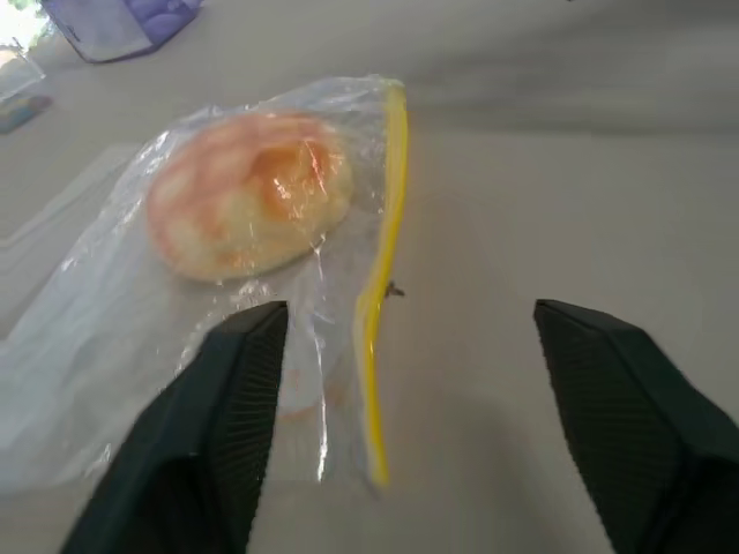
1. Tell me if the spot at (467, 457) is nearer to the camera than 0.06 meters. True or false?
false
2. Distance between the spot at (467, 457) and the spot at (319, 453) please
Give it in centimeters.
4.0 centimeters
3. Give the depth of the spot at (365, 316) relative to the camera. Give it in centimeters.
15.1 centimeters
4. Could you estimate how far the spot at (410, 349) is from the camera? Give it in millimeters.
138 millimeters
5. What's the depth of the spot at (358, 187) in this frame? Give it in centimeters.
19.3 centimeters
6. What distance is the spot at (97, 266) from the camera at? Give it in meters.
0.210 meters
